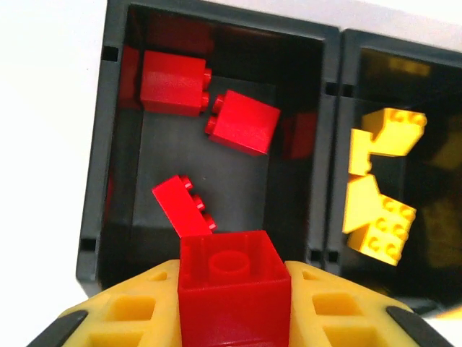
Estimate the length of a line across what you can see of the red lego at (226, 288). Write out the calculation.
Real span ~ 2.6 cm
Edge pixels: (177, 288), (290, 288)
Span in pixels = 290 - 177 = 113 px
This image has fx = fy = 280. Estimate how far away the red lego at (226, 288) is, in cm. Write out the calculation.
Depth = focal length * real span / span in pixels = 280 * 2.6 / 113 = 6.4 cm
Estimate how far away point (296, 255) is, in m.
0.159
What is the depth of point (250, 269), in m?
0.070
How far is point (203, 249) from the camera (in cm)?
7.7
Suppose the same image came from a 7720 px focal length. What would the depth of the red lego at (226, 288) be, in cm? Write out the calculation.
Depth = focal length * real span / span in pixels = 7720 * 2.6 / 113 = 177.6 cm
